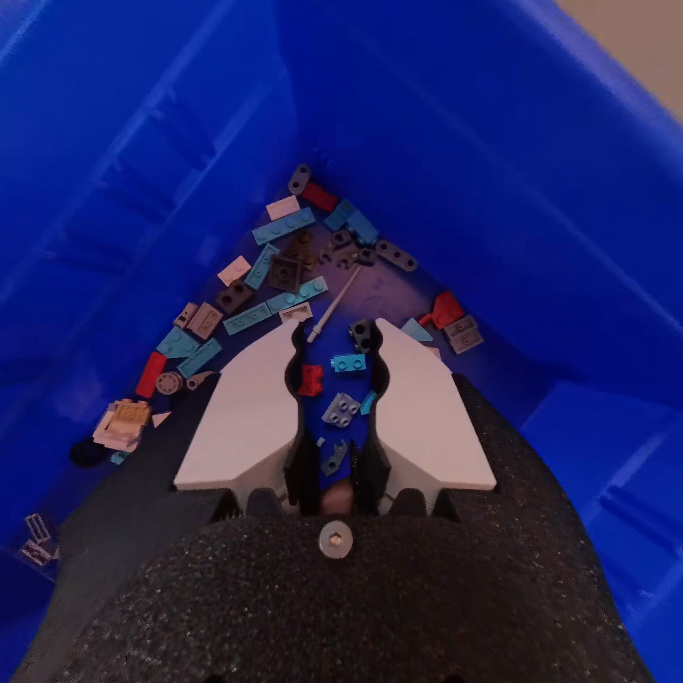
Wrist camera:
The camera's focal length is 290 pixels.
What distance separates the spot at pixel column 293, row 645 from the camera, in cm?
Depth: 4 cm.
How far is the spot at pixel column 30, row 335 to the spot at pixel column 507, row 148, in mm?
I'd say 146 mm.
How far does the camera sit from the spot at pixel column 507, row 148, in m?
About 0.07 m.
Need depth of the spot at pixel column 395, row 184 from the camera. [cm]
That's 11 cm.
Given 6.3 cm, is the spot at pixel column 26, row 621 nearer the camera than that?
No.
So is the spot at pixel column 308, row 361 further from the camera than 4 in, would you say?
Yes.
